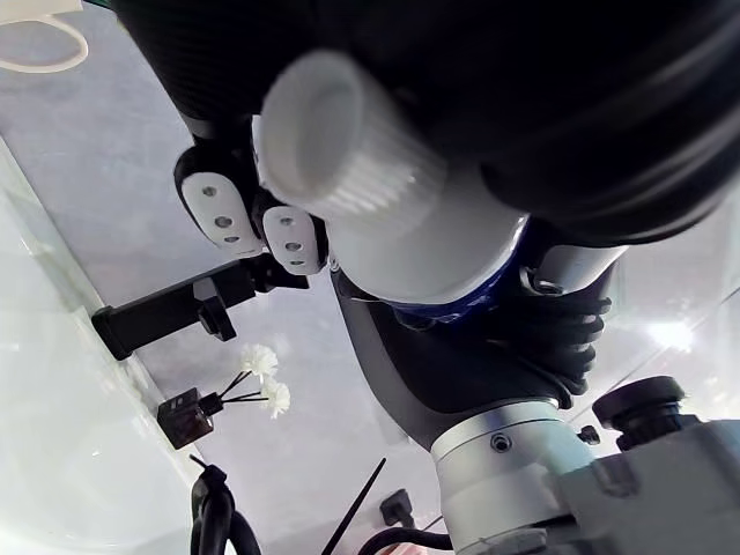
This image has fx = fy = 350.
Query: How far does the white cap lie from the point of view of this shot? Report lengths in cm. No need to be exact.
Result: ~6 centimetres
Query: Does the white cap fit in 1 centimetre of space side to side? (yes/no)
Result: no
